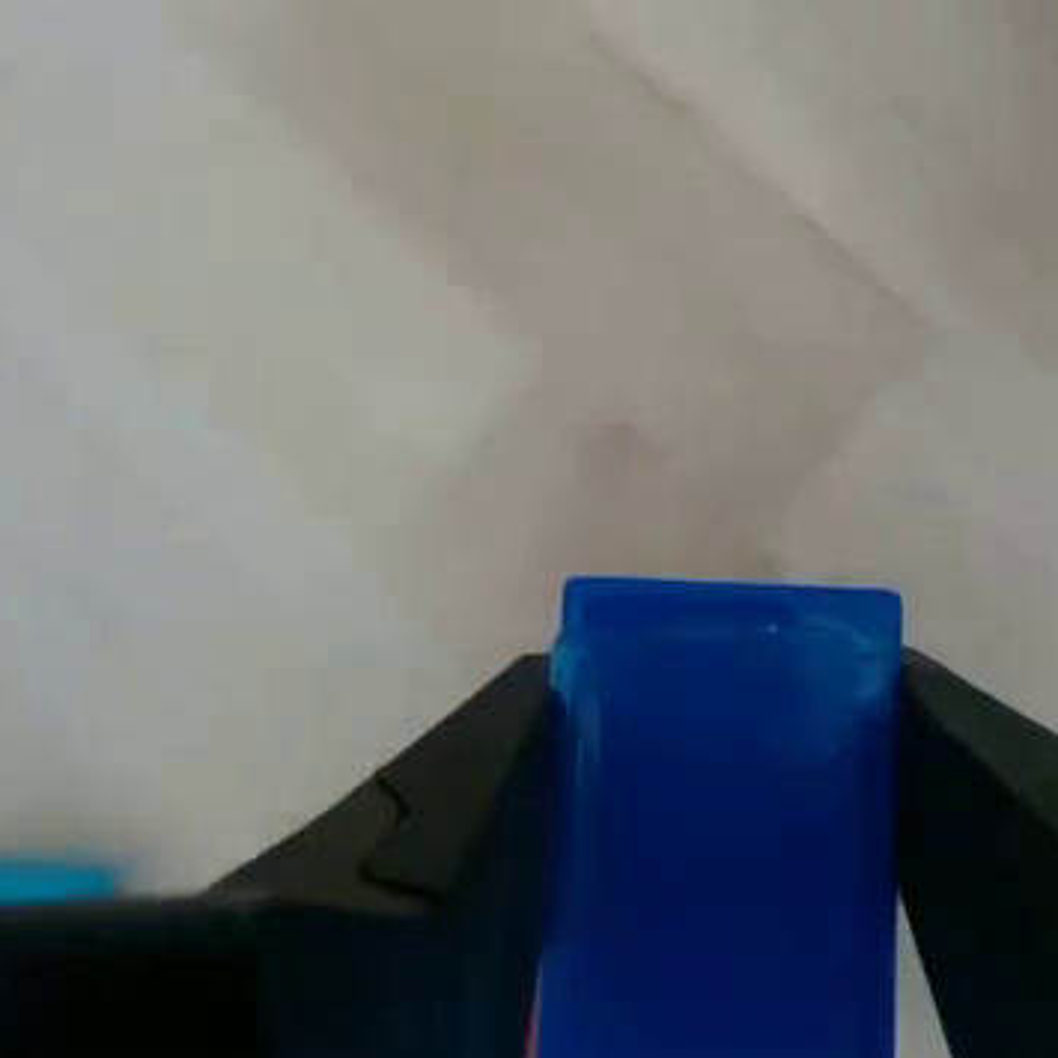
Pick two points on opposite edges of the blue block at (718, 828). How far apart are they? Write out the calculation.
Physical size ≈ 3.1 cm
Edge pixels: (562, 825), (893, 832)
Size in the image = √((893 − 562)² + (832 − 825)²) = 331 px
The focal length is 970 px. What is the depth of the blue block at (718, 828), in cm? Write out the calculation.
Depth = focal length × physical size ÷ size in the image = 970 × 3.1 ÷ 331 = 9.1 cm
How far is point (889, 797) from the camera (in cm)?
9.3
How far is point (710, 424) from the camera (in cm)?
17.0
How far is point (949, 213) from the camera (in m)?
0.17
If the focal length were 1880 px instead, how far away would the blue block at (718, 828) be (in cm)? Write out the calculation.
Depth = focal length × physical size ÷ size in the image = 1880 × 3.1 ÷ 331 = 17.6 cm
